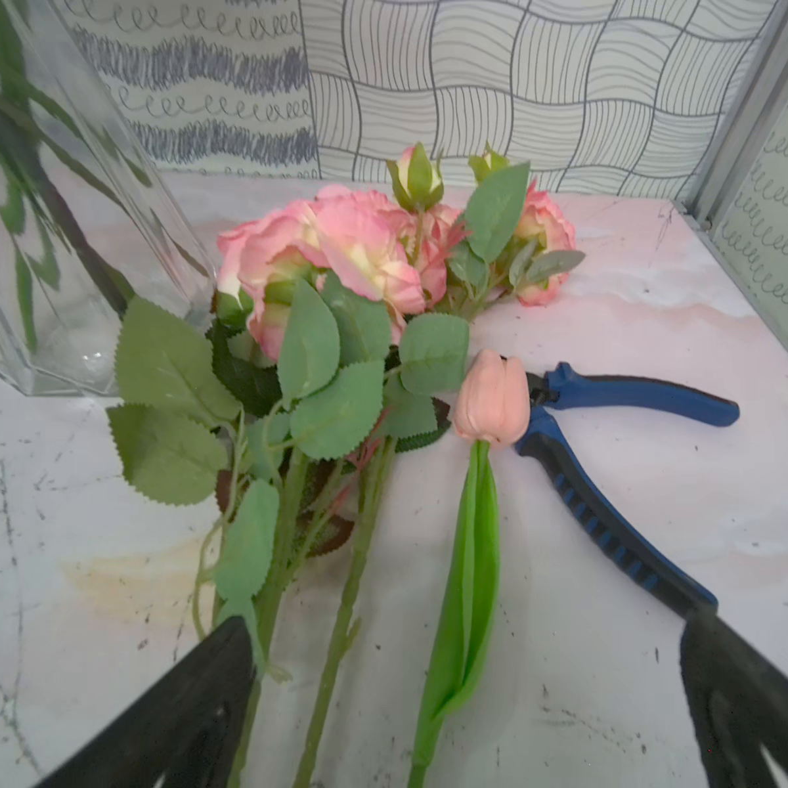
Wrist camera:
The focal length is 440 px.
**Question:** Is the pink flowers at (326, 251) positioned to the left or right of the gripper in this frame?
A: left
B: right
**Answer:** A

**Question:** In the camera's picture, would you move the gripper up or down to point at the pink flowers at (326, 251)?
A: down
B: up
**Answer:** B

**Question:** After going 5 cm forward, am I still short of the pink flowers at (326, 251)?
A: No
B: Yes
**Answer:** B

